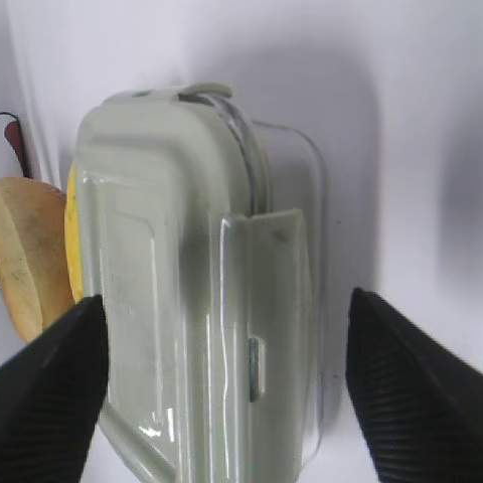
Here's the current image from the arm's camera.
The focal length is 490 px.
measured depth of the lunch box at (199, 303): 6 inches.
